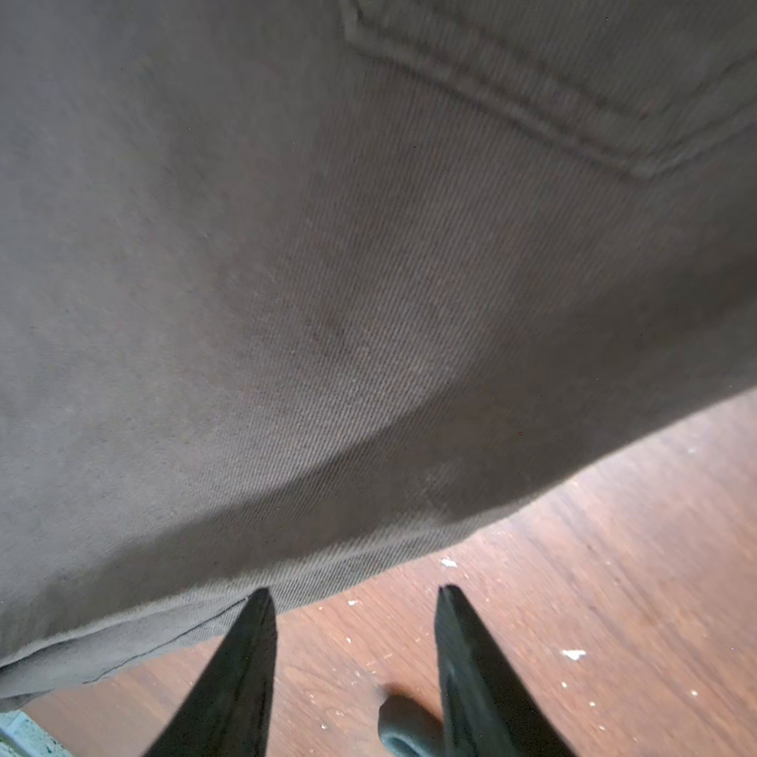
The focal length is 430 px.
How far is the back pocket from my fingertips? A rough figure will do.
Answer: 114 millimetres
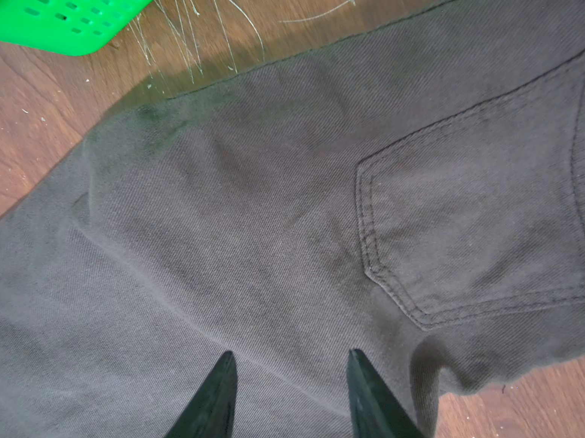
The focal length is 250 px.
How far is the back pocket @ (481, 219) from my fingertips? A rough figure will do.
Answer: 132 millimetres
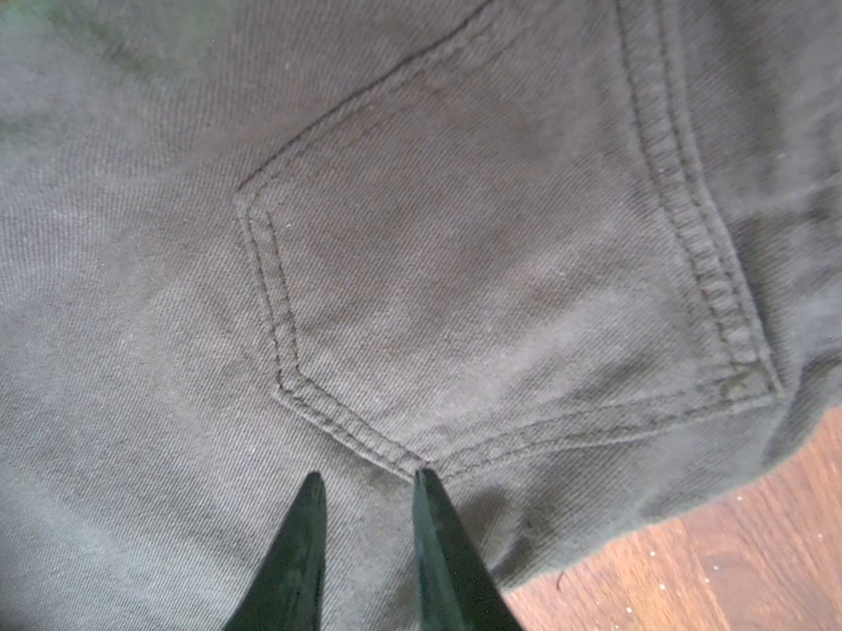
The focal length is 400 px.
How far is the back pocket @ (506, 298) from my fingertips? A rough figure will do.
Answer: 62 millimetres
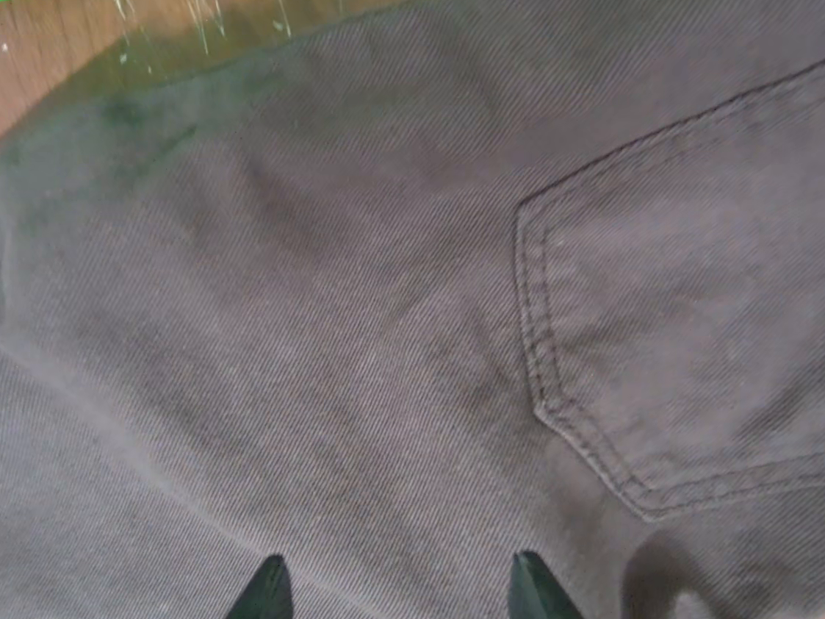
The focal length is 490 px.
How far is the trousers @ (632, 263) from my fingertips? A rough figure will do.
Answer: 111 millimetres
